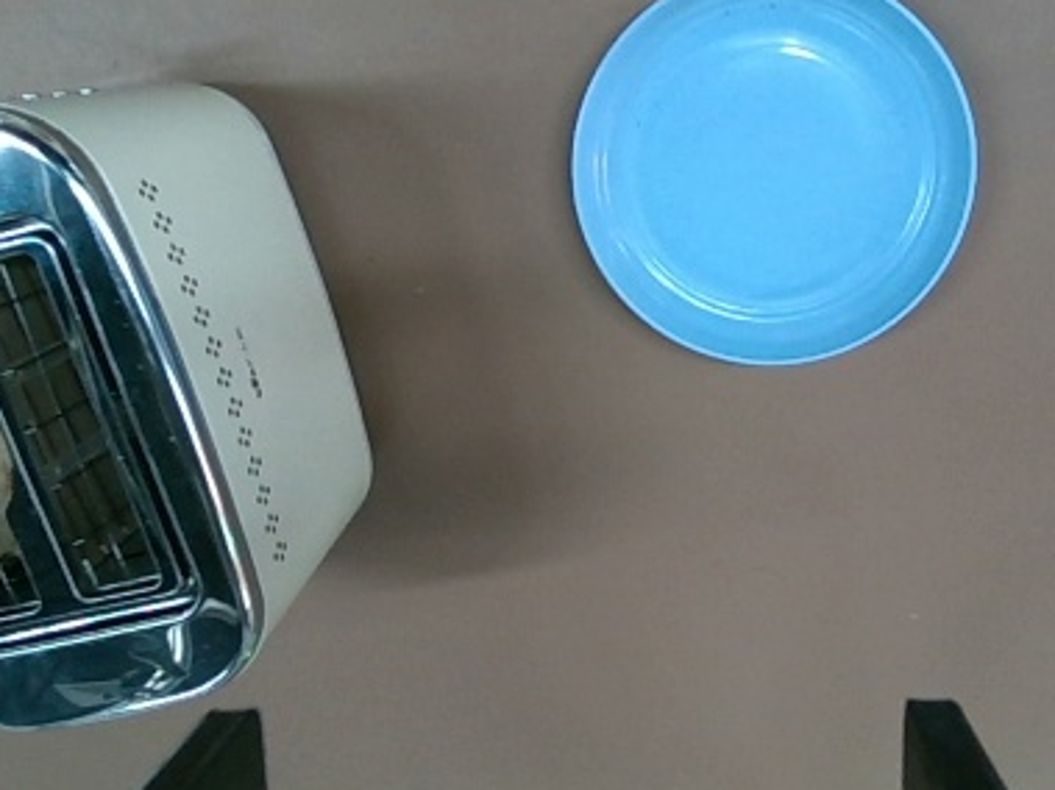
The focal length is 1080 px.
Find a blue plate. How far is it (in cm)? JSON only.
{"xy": [778, 148], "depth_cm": 54.4}
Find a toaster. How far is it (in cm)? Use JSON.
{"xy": [98, 251], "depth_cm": 38.8}
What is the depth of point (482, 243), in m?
0.568
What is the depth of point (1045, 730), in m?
0.638
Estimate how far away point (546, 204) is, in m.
0.562
